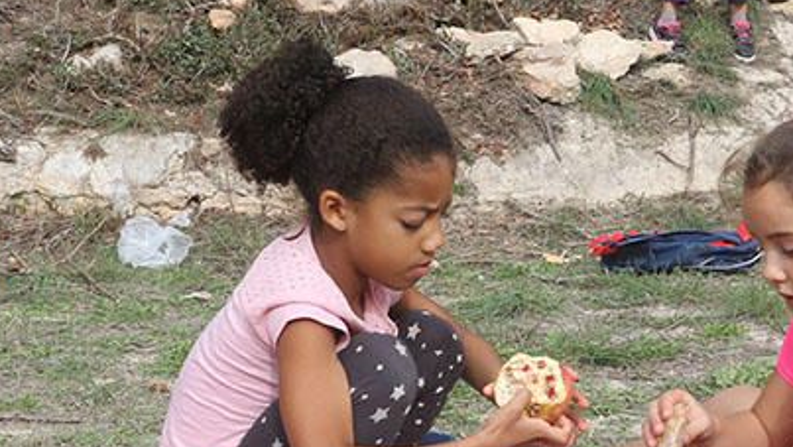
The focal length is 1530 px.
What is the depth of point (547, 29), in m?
8.375
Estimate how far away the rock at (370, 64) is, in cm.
789.1
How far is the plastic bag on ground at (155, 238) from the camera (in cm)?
672.3
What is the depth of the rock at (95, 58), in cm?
785.5
